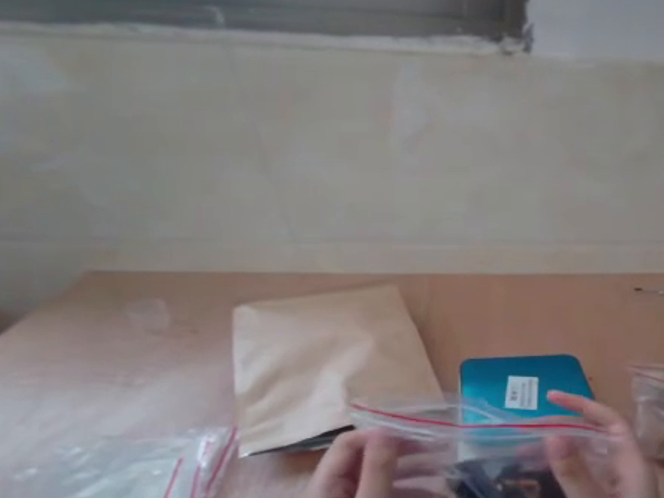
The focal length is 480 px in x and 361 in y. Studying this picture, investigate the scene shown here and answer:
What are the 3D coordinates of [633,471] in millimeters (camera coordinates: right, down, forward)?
(150, 157, 202)

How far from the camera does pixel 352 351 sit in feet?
1.636

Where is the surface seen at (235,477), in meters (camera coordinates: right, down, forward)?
(-0.079, 0.258, 0.435)

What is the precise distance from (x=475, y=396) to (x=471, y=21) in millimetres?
505

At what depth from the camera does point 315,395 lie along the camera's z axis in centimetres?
46.0

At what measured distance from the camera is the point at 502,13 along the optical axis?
0.499 m

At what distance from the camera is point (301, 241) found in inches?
28.49

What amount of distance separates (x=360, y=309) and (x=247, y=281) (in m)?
0.237

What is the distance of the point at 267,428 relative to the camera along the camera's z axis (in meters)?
0.442

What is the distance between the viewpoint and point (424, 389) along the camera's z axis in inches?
17.65

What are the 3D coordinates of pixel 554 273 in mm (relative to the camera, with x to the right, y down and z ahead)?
(314, 44, 646)

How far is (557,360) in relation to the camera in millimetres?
448

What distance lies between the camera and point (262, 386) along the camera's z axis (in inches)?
18.96

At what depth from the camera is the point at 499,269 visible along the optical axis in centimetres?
66.4
